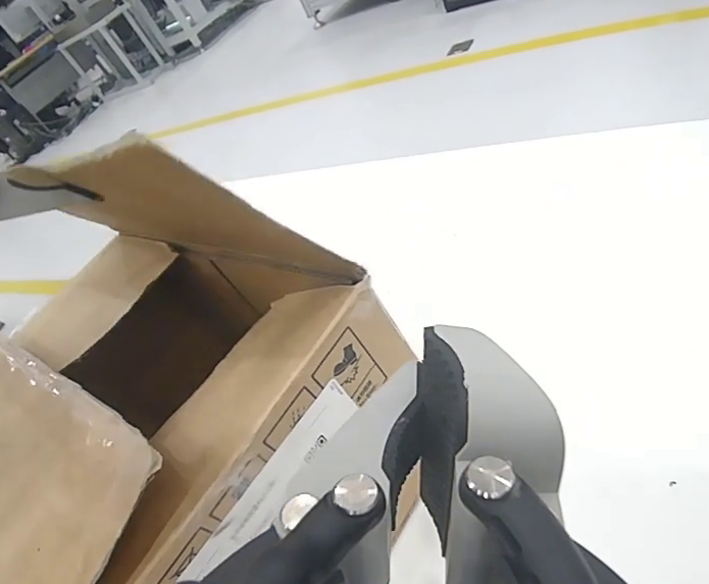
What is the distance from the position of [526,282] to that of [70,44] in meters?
5.569

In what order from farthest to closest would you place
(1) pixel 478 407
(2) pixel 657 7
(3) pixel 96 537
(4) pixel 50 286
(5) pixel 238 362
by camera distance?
1. (4) pixel 50 286
2. (2) pixel 657 7
3. (5) pixel 238 362
4. (3) pixel 96 537
5. (1) pixel 478 407

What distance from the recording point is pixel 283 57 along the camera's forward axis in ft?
11.747

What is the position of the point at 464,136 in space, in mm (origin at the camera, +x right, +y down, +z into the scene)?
(406, -581, 1897)

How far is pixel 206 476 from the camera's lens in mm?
225

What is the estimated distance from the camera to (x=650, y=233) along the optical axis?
39.4 centimetres

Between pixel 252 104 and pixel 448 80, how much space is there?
4.580 feet

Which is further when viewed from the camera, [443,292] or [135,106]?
[135,106]

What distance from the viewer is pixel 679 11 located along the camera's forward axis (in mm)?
1821

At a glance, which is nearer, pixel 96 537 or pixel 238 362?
pixel 96 537

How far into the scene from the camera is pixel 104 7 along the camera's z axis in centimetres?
492.7

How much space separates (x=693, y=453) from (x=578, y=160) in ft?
1.117

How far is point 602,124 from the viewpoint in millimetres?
1565

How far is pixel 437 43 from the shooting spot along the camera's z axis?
2607mm

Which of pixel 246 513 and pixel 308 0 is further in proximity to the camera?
pixel 308 0

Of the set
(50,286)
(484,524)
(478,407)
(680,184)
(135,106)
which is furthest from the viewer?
(135,106)

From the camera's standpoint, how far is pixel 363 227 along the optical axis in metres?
0.607

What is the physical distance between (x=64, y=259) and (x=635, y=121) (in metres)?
2.759

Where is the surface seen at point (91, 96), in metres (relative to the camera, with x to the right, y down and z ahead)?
(-2.436, -1.793, 5.164)

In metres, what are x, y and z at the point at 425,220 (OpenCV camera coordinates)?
(0.077, -0.078, 0.560)

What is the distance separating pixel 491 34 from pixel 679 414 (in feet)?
8.263

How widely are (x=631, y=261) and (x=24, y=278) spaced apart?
321.8cm

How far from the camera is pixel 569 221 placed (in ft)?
1.477
